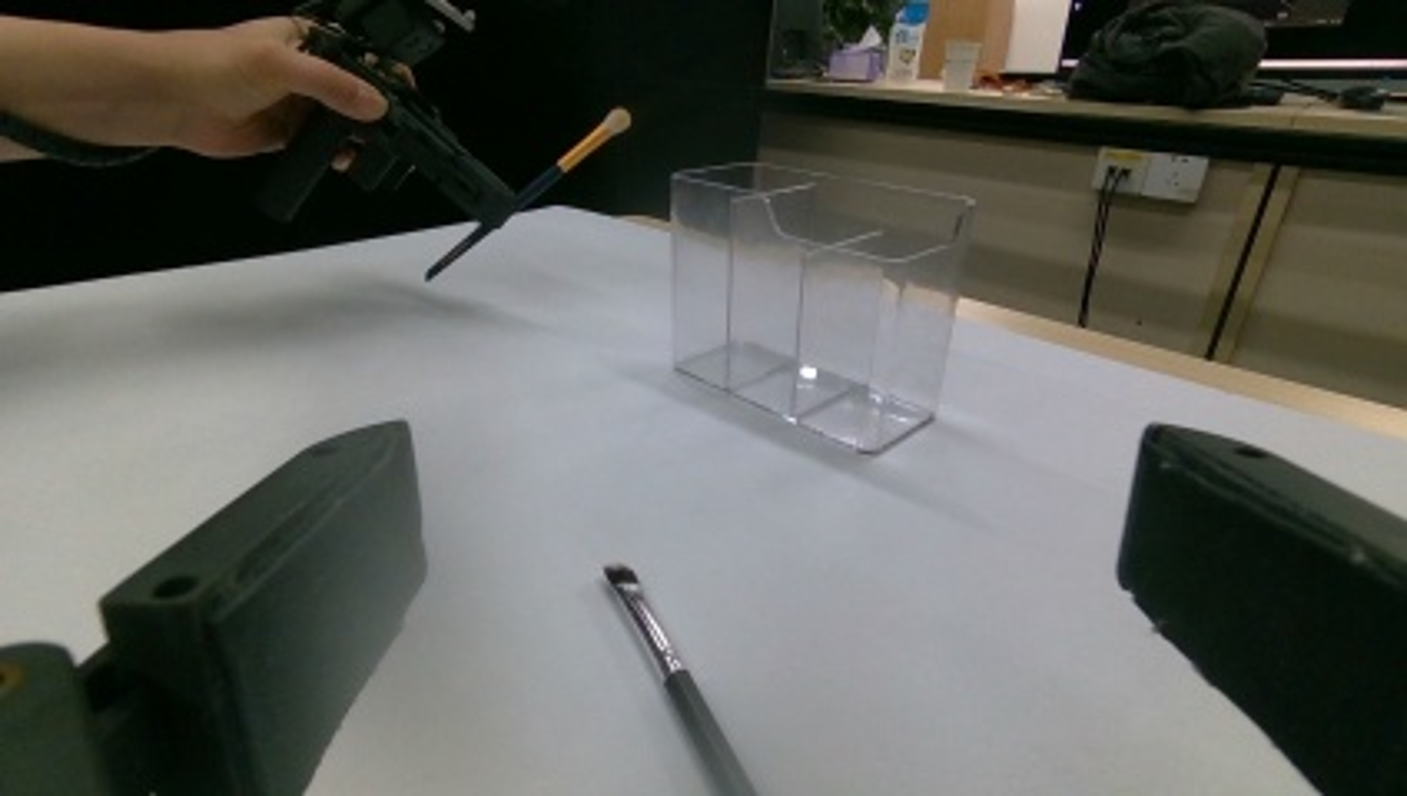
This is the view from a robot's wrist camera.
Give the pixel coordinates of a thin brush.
(675,674)
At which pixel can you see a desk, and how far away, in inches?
(1000,565), 10 inches
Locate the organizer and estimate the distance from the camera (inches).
(821,300), 12 inches
